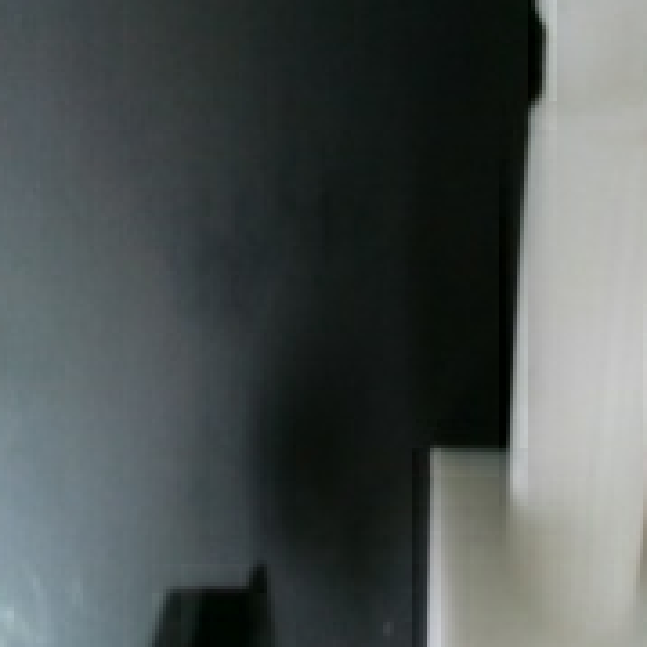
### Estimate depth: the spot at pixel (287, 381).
8.3 centimetres

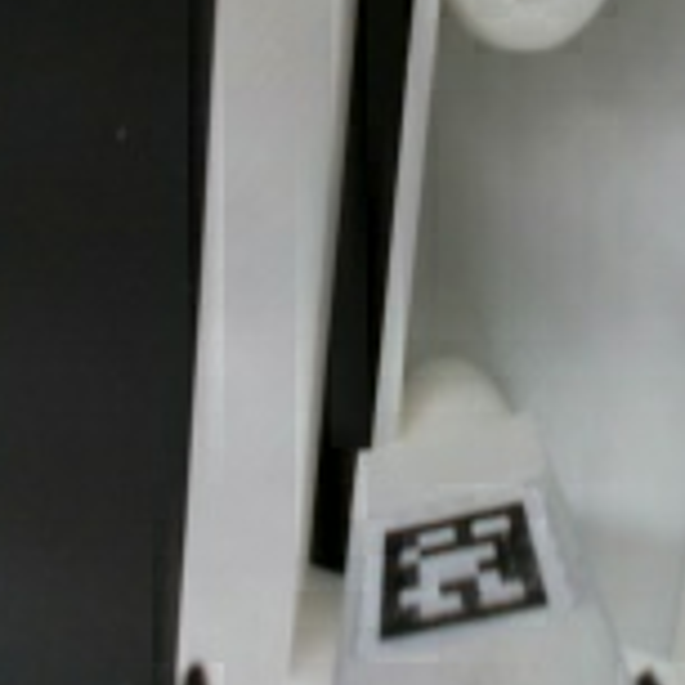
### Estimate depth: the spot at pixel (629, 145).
13.7 centimetres

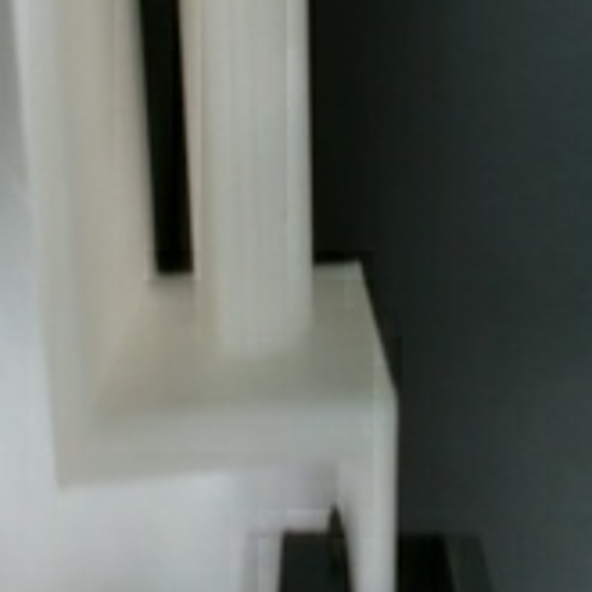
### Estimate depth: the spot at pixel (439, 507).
9.7 centimetres

